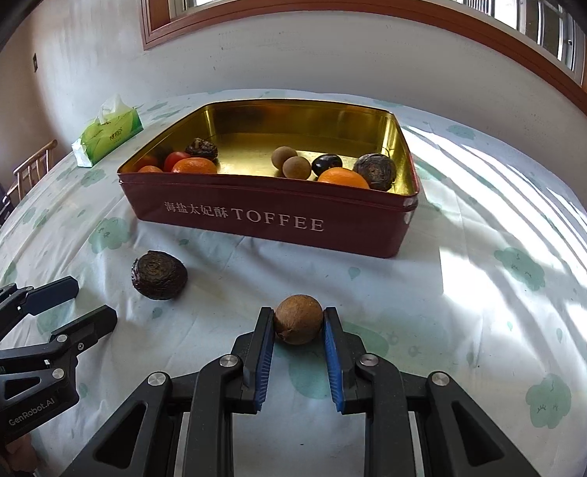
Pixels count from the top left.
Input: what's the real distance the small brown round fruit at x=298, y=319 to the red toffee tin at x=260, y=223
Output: about 75 mm
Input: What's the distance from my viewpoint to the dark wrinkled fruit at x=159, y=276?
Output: about 127 mm
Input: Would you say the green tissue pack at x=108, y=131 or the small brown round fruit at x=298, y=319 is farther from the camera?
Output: the green tissue pack
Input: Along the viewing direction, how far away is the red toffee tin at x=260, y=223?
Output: about 158 mm
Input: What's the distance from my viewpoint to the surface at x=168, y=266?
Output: about 134 mm
